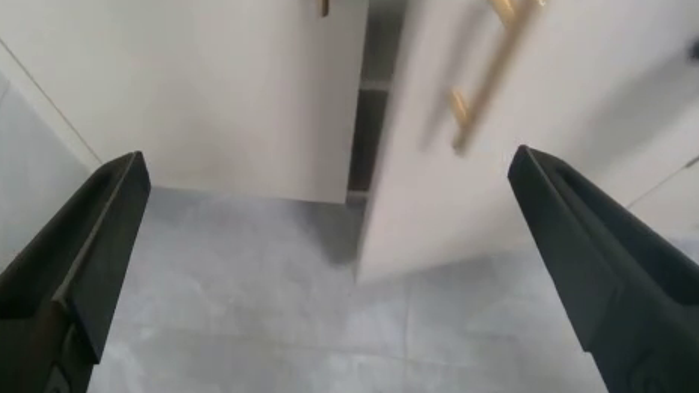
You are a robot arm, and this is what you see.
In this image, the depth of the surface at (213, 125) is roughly 63.7cm.
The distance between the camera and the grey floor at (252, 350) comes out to 84.1cm.
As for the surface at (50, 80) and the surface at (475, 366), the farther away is the surface at (475, 366).
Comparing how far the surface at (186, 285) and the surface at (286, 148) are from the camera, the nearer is the surface at (286, 148).
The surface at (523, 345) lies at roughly 87.6cm from the camera.
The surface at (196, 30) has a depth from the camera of 47.9cm.
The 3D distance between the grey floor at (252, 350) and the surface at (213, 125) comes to 41.9cm.
